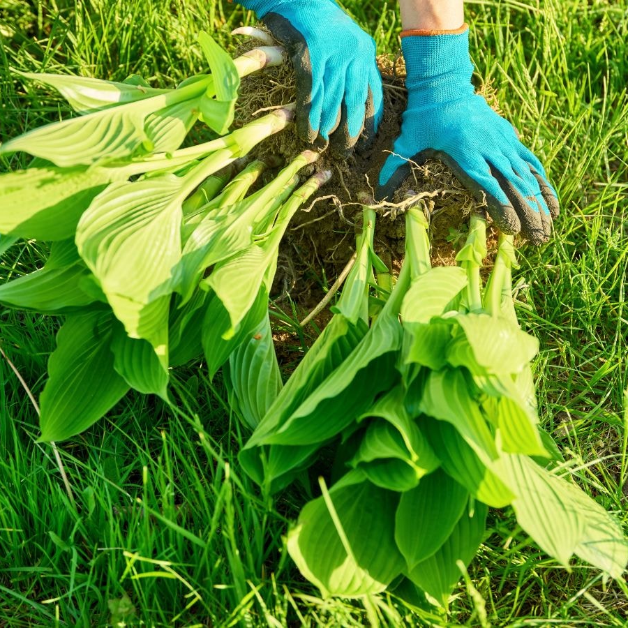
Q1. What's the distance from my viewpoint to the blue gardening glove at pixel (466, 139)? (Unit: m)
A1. 1.099 m

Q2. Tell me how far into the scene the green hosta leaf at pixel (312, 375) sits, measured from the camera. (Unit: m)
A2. 0.924 m

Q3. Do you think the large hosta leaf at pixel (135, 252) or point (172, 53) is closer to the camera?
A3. The large hosta leaf at pixel (135, 252)

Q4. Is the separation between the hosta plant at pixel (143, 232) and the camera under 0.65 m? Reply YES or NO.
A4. NO

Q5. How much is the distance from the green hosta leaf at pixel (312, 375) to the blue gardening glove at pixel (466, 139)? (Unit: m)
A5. 0.312 m

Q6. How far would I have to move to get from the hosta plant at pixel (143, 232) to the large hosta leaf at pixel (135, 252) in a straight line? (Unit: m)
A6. 0.024 m

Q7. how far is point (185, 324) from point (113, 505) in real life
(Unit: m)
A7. 0.162 m

